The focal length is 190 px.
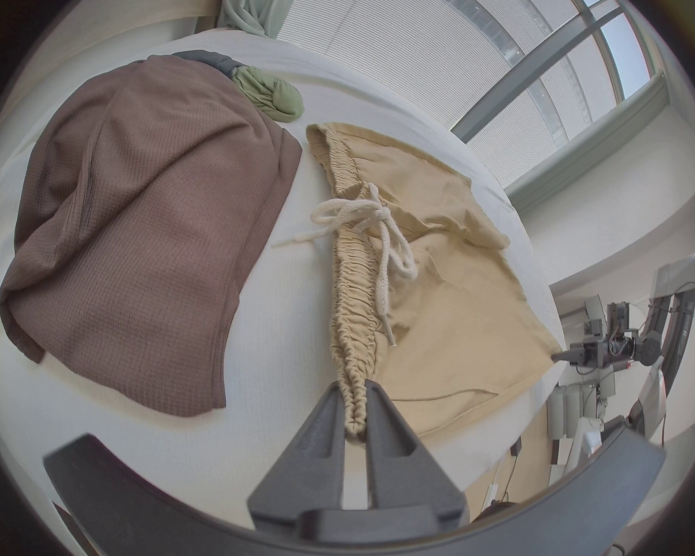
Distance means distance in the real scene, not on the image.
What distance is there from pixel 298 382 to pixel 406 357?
94mm

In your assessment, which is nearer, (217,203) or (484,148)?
(217,203)

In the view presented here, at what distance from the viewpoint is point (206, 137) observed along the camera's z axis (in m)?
0.112

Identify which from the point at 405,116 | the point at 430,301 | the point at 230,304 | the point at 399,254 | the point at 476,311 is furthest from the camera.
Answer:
the point at 405,116

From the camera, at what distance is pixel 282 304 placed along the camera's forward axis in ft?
0.445

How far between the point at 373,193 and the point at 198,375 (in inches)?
6.36

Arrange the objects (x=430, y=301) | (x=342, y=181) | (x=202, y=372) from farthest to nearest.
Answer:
(x=430, y=301), (x=342, y=181), (x=202, y=372)

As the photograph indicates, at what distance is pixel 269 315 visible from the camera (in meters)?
0.128

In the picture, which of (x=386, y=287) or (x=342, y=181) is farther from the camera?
(x=342, y=181)

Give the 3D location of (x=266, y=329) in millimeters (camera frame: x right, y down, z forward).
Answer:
(-55, 35, 123)

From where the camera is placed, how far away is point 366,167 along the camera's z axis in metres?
0.199

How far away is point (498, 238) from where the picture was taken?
1.023 ft

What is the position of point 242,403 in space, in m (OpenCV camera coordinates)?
(-0.064, 0.076, 0.096)

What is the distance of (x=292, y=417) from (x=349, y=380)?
6.4 centimetres

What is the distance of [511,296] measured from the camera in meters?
0.313

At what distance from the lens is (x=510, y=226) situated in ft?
1.994

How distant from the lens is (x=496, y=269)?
321mm

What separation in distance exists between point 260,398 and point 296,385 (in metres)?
0.025

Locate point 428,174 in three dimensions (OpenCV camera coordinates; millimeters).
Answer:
(151, -195, 322)

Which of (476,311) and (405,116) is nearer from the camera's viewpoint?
(476,311)

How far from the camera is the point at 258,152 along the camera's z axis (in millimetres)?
149

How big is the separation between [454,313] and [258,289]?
0.210m

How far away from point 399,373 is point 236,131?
258mm
